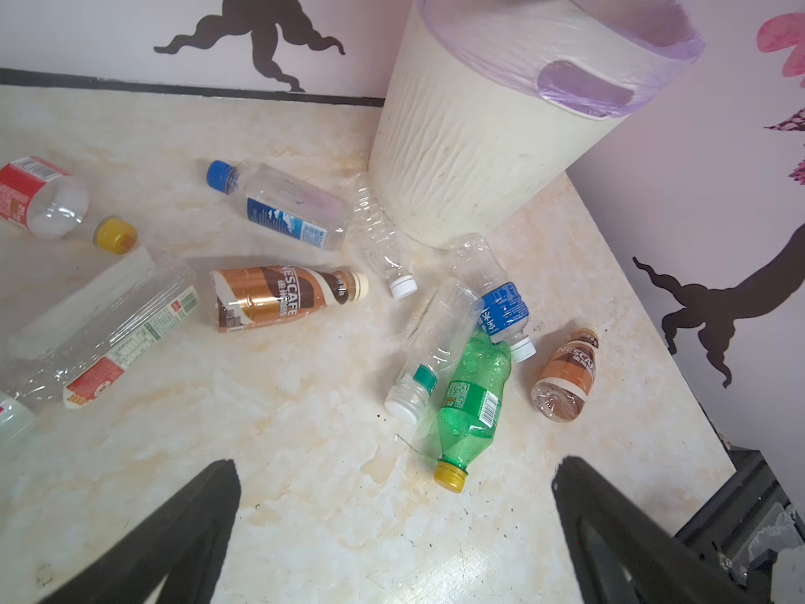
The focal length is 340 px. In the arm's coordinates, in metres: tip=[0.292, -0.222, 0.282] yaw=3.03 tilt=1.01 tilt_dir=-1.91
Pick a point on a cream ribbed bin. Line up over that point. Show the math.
Cream ribbed bin: at (475, 151)
Going straight down, the gripper lands at: (295, 486)
Gap right in the image ≈ 0.122 m
Gap up in the image ≈ 0.276 m
Image right, in the arm's axes = (cos(yaw), sin(yaw)) = (cos(3.03), sin(3.03)) = (-0.994, 0.111)
Image up, in the arm's axes = (-sin(yaw), cos(yaw)) = (-0.111, -0.994)
Move = gap right * image right + gap up * image up = 0.122 * (-0.994, 0.111) + 0.276 * (-0.111, -0.994) = (-0.152, -0.261) m
Target = tip + move = (0.292, -0.222) + (-0.152, -0.261) = (0.140, -0.483) m
Distance to move = sqrt((-0.152)^2 + (-0.261)^2) = 0.302 m
Lined up before moving (within 0.02 m)? 0.302 >= 0.02, so no
